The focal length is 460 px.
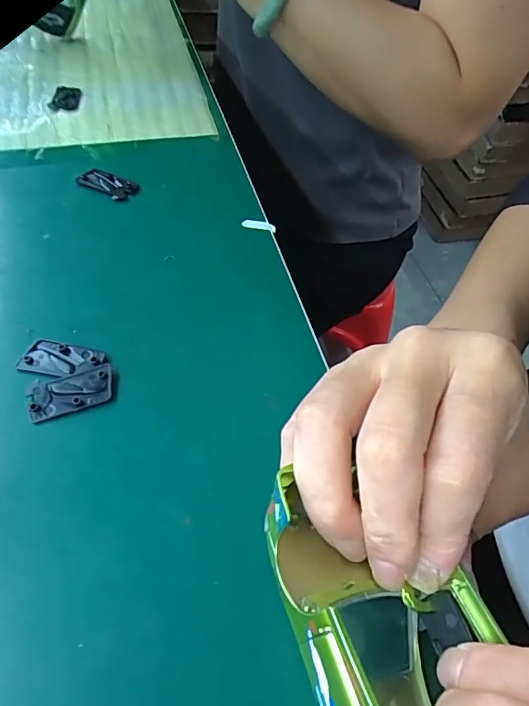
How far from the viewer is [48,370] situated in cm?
19.7

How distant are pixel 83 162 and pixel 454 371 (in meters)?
0.253

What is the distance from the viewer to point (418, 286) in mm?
1264

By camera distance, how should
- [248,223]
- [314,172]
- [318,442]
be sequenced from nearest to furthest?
[318,442]
[248,223]
[314,172]

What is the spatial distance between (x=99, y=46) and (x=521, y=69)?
32.5 centimetres

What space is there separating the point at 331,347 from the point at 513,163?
854mm

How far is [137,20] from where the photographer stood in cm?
41.6

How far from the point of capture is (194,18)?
0.803 m

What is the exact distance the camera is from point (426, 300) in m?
1.254

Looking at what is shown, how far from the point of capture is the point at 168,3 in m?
0.442

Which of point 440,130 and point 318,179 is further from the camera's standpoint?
point 318,179

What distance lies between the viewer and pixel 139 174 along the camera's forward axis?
0.928 feet

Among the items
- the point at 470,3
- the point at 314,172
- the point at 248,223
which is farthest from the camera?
the point at 314,172

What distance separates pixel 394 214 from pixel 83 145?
0.340 metres

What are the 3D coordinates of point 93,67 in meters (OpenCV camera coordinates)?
(-0.131, -0.219, 0.356)

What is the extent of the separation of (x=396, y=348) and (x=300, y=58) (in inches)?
10.98

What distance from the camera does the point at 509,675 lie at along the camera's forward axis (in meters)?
0.103

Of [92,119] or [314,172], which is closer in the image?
[92,119]

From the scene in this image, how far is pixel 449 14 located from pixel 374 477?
0.327 meters

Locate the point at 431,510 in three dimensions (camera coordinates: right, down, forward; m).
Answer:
(0.047, 0.044, 0.131)

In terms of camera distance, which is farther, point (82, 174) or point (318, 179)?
point (318, 179)

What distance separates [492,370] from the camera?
0.458 ft

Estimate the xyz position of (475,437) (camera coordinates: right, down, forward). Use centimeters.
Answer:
(5.8, 2.3, 12.8)
